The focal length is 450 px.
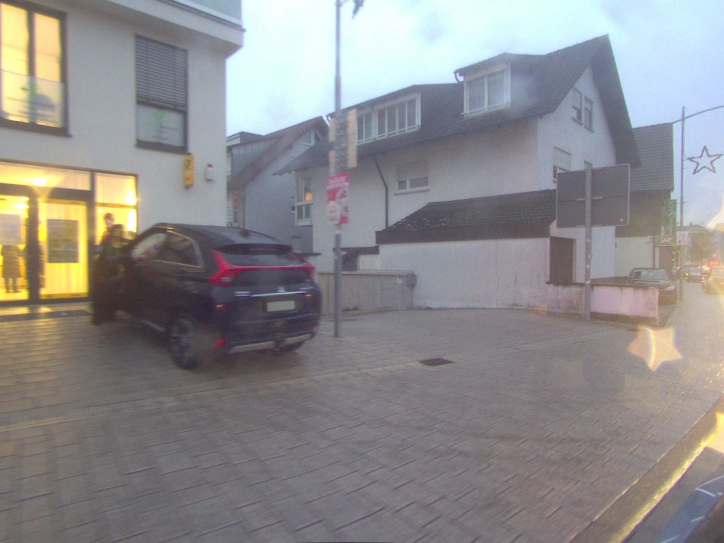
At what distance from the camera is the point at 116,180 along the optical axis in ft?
33.3

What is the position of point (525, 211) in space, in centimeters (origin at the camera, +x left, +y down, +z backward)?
(-522, -186, -1454)

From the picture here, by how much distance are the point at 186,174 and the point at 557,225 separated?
1054cm

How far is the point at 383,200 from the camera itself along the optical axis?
21.7 meters

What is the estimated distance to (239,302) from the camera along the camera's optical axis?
5.11 meters

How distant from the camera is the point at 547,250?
43.6 feet

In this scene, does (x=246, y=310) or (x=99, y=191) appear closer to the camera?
(x=246, y=310)

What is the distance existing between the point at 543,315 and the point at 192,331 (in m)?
9.63

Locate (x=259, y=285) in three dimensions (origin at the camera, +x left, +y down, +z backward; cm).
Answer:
(123, 17, -534)

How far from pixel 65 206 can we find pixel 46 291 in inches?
69.8

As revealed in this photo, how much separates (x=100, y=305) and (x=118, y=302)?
1.30 feet

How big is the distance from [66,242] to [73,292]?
1.04m

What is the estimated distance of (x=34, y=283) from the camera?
29.2 ft

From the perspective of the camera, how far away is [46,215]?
9061 millimetres

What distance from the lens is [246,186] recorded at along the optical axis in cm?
2905

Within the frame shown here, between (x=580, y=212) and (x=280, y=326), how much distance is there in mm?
10019

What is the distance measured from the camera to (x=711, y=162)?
67.0 feet

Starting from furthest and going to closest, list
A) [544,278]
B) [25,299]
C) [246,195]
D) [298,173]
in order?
[246,195], [298,173], [544,278], [25,299]

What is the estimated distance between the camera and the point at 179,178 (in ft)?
35.0

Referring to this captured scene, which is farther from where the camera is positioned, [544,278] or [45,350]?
[544,278]

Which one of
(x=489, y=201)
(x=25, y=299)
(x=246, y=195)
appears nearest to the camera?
(x=25, y=299)

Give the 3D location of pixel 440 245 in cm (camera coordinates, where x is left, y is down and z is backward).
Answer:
(-270, -88, -1559)

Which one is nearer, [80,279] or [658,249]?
[80,279]
